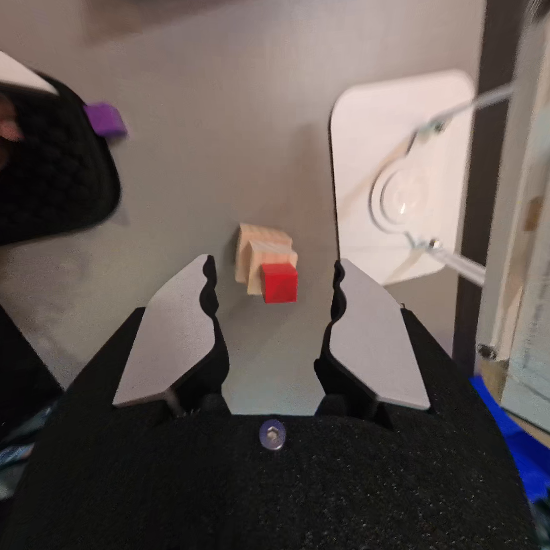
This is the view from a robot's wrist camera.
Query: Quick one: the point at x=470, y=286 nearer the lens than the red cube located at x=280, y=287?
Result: No.
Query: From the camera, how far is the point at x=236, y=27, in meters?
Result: Maybe 0.204 meters.
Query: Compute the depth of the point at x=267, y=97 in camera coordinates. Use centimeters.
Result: It's roughly 22.7 centimeters from the lens.
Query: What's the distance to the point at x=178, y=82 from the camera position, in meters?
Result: I'd estimate 0.210 meters.
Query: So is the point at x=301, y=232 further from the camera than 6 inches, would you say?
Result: Yes.
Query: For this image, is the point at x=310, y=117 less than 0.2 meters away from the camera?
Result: No.
